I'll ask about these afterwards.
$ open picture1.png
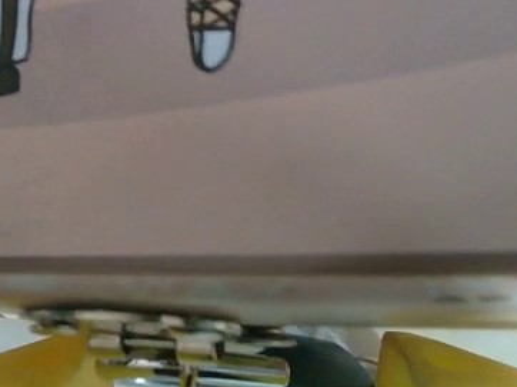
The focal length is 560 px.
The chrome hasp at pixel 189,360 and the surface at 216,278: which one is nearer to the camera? the surface at 216,278
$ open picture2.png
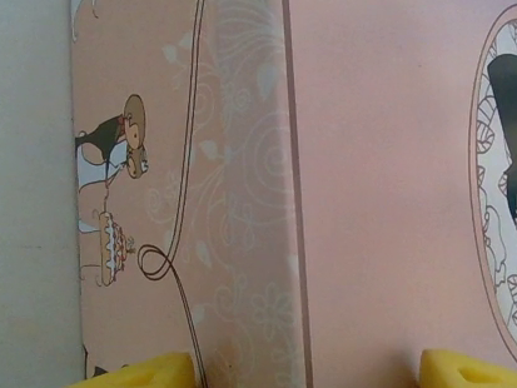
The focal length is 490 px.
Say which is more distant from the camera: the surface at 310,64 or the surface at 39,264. the surface at 39,264
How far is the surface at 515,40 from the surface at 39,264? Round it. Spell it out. fifteen centimetres
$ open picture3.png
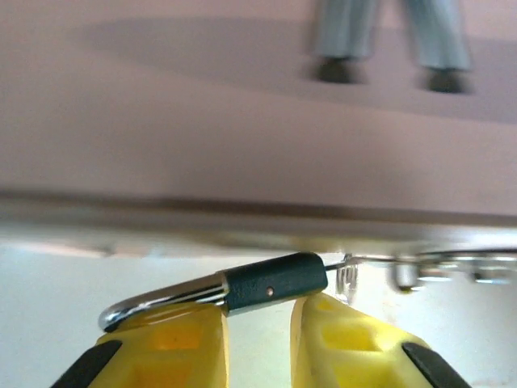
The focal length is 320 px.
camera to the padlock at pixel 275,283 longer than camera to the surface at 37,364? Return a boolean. false
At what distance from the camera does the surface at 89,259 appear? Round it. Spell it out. eleven centimetres
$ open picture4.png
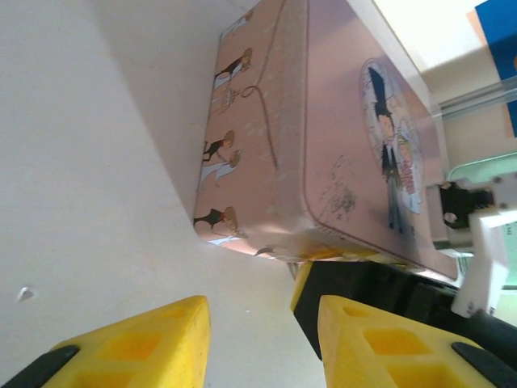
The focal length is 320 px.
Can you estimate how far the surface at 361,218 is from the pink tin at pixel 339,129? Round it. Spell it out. five centimetres
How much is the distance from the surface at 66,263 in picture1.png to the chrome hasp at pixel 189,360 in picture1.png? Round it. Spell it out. three centimetres
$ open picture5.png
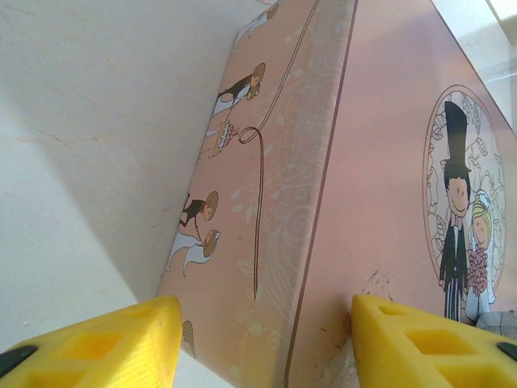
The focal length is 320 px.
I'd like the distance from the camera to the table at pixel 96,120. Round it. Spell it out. thirteen centimetres
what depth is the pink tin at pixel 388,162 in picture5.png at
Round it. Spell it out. eleven centimetres
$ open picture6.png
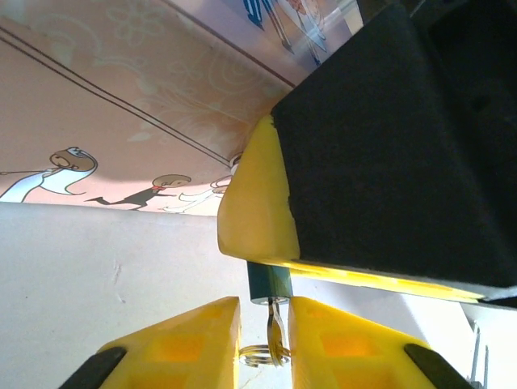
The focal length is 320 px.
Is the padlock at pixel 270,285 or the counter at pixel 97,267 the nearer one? the padlock
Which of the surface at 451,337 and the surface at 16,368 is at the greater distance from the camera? the surface at 451,337
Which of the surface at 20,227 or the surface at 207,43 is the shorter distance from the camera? the surface at 207,43
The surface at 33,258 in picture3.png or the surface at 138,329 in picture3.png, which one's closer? the surface at 138,329 in picture3.png
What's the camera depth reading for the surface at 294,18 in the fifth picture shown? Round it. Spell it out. thirteen centimetres
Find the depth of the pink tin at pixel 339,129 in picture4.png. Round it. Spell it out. eighteen centimetres
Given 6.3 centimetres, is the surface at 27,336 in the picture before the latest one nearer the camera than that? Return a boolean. false
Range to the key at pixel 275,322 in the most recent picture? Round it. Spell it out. nine centimetres
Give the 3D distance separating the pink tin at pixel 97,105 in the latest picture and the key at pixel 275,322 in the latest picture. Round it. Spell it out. seven centimetres
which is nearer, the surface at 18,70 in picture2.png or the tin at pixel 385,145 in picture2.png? the tin at pixel 385,145 in picture2.png
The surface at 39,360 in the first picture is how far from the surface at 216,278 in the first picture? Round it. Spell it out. four centimetres
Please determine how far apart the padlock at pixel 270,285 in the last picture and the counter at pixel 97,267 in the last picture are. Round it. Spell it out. seven centimetres
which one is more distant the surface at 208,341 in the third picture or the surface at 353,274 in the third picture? the surface at 353,274 in the third picture
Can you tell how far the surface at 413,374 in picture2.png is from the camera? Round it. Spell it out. nine centimetres
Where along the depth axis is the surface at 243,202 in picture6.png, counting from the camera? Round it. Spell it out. eight centimetres
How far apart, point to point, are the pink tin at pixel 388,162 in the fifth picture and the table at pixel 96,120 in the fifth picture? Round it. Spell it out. twelve centimetres
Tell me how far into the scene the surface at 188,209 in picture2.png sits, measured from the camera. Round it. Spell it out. ten centimetres
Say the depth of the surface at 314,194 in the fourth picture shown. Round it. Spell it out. fifteen centimetres
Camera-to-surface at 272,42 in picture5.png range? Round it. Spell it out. fourteen centimetres
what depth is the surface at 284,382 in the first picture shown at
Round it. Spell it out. nine centimetres
